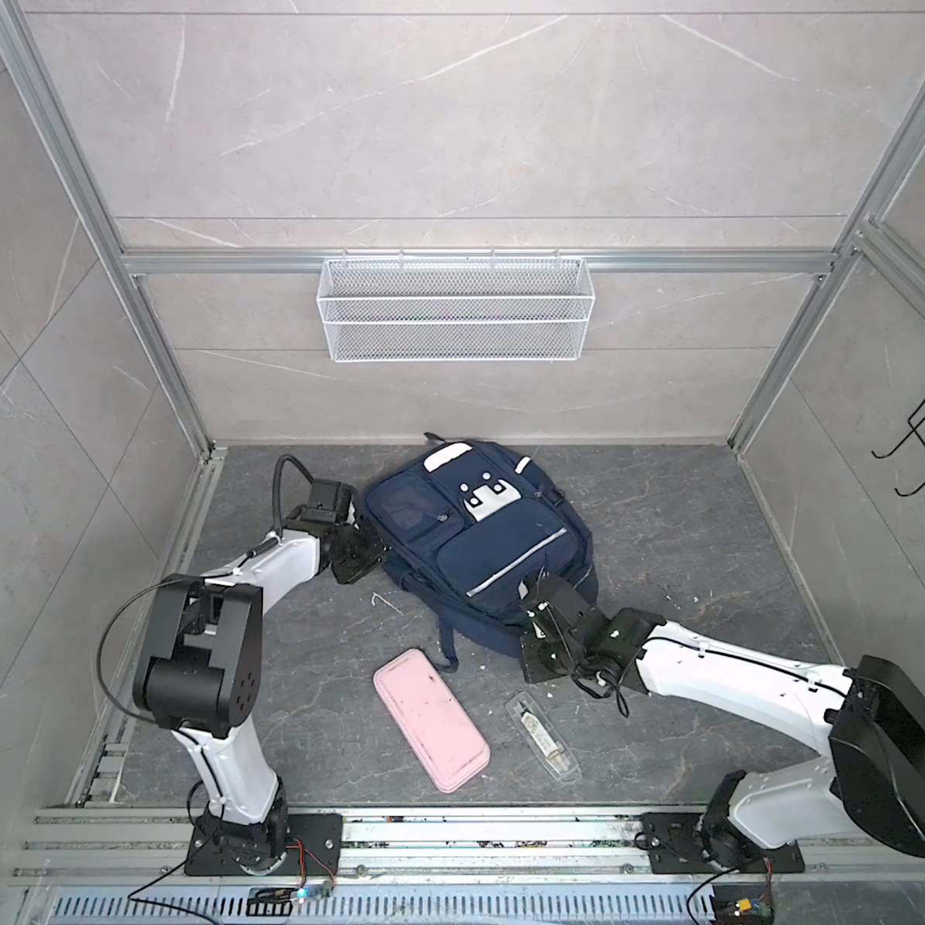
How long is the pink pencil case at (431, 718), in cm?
21.2
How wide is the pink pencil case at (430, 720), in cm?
8.8
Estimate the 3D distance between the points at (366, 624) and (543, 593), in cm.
39.8
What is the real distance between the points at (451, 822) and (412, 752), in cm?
10.6
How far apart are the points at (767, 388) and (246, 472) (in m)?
1.09
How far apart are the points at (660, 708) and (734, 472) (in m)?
0.57
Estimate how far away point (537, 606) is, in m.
0.67
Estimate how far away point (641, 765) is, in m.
0.82
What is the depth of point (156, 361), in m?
1.06
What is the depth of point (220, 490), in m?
1.16
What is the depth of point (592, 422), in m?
1.23
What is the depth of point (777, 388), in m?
1.13
